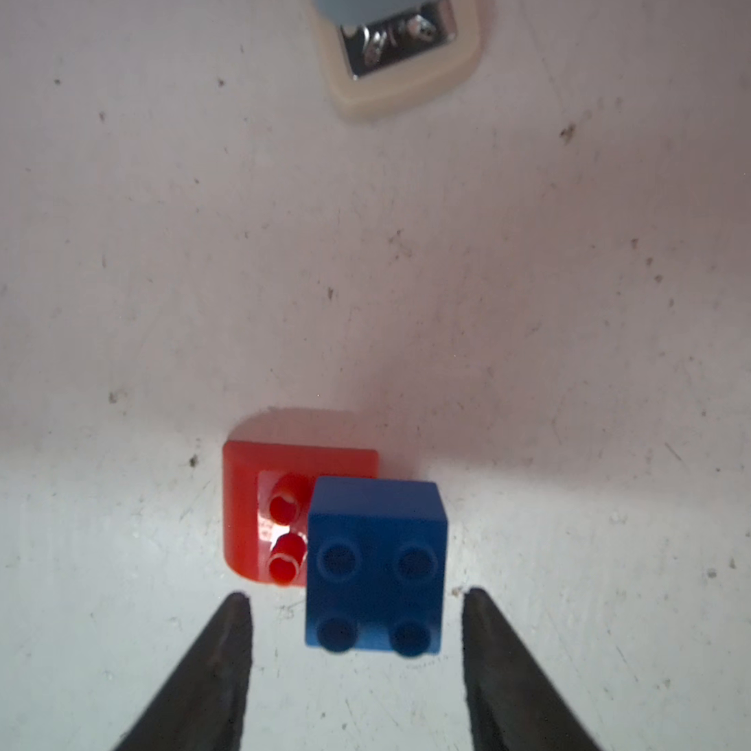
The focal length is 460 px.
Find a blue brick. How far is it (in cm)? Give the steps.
Location: (375, 564)
Opposite edges: (306, 562), (443, 571)
Apparent size = √((443 − 306)² + (571 − 562)²) = 137 px
True size ≈ 3.0 cm
Depth = focal length × true size ÷ apparent size = 460 × 3.0 ÷ 137 = 10.1 cm
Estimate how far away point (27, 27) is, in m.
0.129
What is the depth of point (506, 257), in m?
0.130
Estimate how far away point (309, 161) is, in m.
0.129
